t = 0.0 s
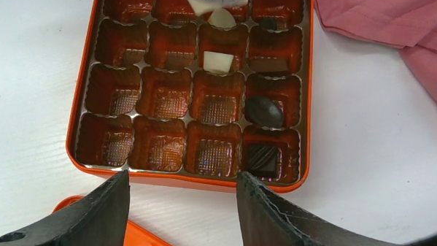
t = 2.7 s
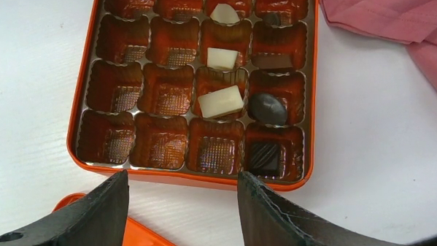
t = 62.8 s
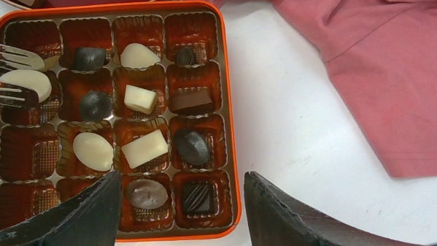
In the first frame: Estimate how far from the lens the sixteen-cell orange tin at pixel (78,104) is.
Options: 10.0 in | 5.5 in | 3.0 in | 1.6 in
10.0 in
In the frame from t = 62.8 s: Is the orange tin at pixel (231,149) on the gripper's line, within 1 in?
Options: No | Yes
No
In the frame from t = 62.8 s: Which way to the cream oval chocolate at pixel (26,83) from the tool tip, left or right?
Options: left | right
left
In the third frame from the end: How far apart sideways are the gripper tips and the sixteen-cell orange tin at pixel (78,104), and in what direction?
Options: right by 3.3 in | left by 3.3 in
left by 3.3 in
